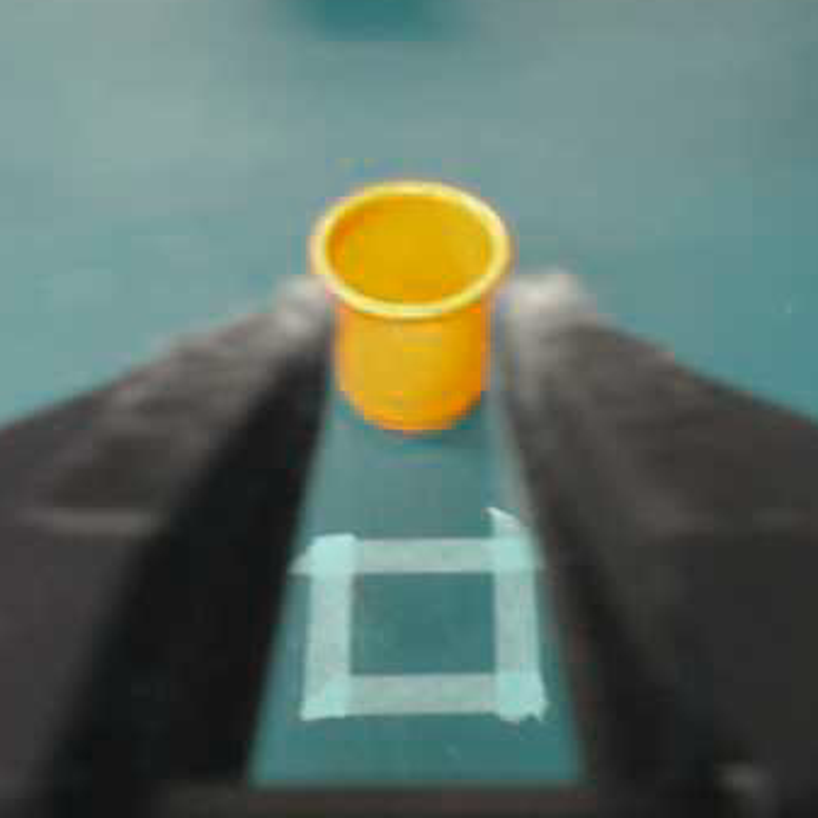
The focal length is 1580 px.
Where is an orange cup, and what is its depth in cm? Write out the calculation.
Pixel: (411, 258)
Edge pixels: (376, 423), (423, 183)
Span in pixels = sqrt((423 - 376)**2 + (423 - 183)**2) = 245 px
Physical span ~ 7.7 cm
Depth = focal length * physical span / span in pixels = 1580 * 7.7 / 245 = 49.7 cm
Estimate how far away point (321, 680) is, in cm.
42.7
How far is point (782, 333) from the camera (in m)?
0.53
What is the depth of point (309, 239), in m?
0.56
